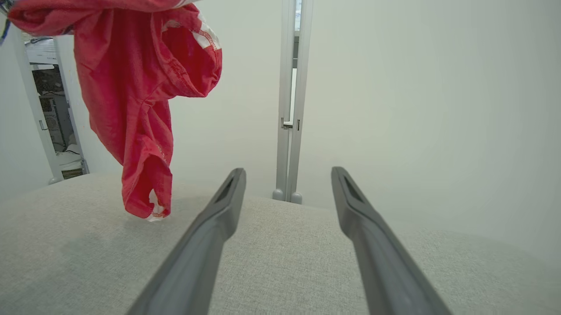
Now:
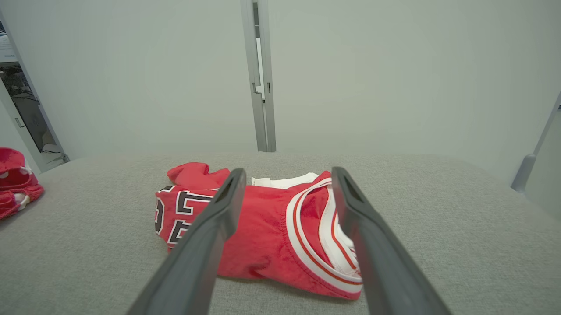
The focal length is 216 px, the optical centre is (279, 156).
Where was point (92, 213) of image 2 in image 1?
[66, 267]
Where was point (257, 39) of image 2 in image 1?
[294, 70]
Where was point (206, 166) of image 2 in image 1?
hidden
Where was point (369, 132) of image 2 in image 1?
[406, 189]
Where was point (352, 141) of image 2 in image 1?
[385, 197]
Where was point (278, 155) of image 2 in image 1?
[300, 213]
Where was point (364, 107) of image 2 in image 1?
[405, 161]
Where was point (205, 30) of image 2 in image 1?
[240, 58]
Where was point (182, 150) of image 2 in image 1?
[196, 175]
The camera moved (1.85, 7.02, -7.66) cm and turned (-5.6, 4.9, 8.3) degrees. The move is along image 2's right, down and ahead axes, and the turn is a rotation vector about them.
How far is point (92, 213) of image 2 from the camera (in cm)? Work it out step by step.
Same point in image 1: (66, 267)
Lens distortion: too large to triangulate
Depth by eye ≈ 34.1 cm
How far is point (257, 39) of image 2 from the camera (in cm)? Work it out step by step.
Same point in image 1: (294, 70)
Lens distortion: small
With the camera's turn undone = (294, 70) rotated by (5.6, -4.9, -8.3) degrees = (261, 45)
Parallax in y = 45 - 39 = 6 px, too small to triangulate
Depth by eye ≈ 70.9 cm
